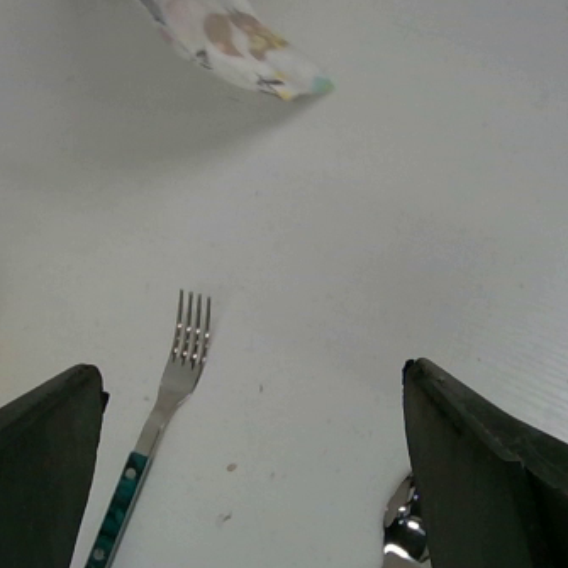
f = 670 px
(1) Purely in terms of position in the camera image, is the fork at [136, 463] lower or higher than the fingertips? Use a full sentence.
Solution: The fork at [136, 463] is lower in the camera image.
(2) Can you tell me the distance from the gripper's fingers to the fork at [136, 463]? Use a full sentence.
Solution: The distance from the fingertips to the fork at [136, 463] is 10.2 in.
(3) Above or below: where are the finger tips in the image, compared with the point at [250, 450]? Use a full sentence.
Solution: In the image, the finger tips are above the point at [250, 450].
